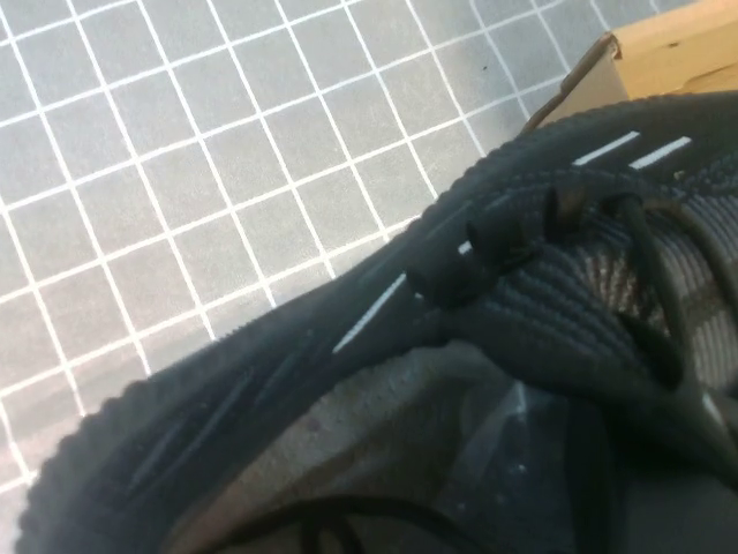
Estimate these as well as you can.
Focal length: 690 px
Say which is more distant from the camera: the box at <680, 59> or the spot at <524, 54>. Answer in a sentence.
The spot at <524, 54> is the more distant one.
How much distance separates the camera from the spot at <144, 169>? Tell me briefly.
Roughly 0.410 m from the viewpoint.
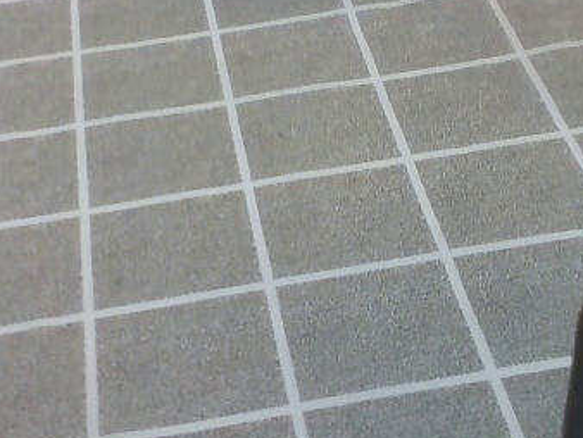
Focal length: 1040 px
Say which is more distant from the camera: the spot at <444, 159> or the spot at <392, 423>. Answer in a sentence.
The spot at <444, 159> is the more distant one.
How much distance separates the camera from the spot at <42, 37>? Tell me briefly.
Roughly 0.361 m from the viewpoint.
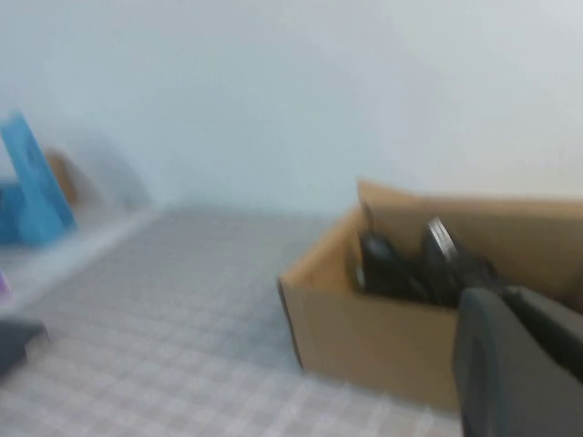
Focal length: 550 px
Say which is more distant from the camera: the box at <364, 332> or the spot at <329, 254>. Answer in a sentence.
The spot at <329, 254> is the more distant one.
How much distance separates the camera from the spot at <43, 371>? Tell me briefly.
Roughly 0.793 m from the viewpoint.
